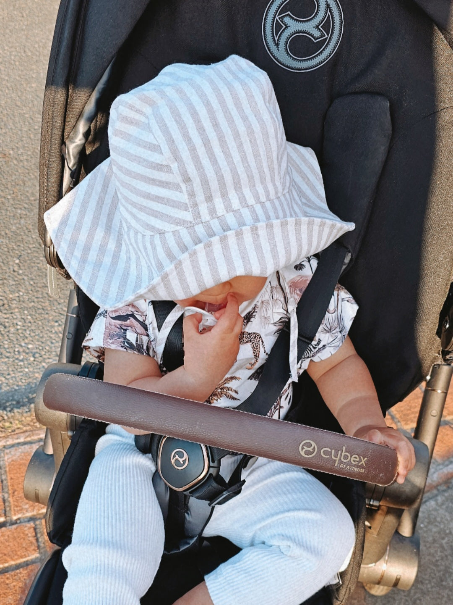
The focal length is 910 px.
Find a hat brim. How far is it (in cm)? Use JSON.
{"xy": [174, 264], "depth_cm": 84.5}
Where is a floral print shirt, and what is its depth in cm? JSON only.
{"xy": [252, 334], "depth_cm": 100.8}
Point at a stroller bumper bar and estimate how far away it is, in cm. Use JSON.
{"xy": [222, 427], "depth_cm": 76.2}
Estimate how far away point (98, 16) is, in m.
0.938
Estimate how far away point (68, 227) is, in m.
0.956
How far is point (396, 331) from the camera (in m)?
1.012
